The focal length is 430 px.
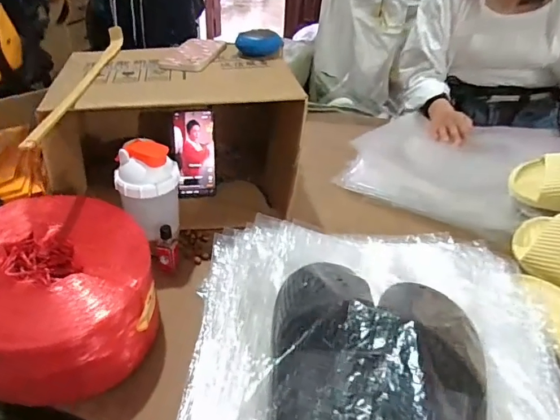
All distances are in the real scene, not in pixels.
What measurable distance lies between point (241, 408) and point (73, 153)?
0.51 metres

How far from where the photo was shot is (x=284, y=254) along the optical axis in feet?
2.07

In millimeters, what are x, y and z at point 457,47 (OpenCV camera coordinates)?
(471, -447, 1282)

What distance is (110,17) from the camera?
61.64 inches

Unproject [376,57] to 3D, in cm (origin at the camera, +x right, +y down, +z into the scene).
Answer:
(54.8, -90.3, 268.9)

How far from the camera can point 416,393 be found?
42.2cm

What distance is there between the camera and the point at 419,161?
3.213 feet

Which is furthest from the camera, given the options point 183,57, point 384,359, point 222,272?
point 183,57

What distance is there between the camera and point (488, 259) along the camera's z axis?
650 millimetres

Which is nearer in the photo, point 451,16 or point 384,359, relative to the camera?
point 384,359

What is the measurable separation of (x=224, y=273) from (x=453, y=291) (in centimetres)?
29.7

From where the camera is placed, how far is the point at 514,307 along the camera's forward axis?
593 millimetres

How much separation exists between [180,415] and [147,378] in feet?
0.37

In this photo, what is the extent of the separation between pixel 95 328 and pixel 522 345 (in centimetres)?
48.5

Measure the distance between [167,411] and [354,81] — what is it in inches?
101.26

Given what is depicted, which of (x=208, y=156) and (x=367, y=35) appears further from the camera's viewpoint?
(x=367, y=35)

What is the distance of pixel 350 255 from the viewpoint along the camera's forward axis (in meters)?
0.66

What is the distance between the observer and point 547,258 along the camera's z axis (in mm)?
713

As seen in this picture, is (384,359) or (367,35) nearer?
(384,359)

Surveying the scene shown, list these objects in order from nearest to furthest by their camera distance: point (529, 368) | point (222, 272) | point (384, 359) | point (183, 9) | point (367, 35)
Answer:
point (384, 359), point (529, 368), point (222, 272), point (183, 9), point (367, 35)

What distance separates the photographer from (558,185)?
0.80m

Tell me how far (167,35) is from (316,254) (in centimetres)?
134.6

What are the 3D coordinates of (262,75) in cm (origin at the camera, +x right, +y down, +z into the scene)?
(-3.4, -22.6, 72.7)
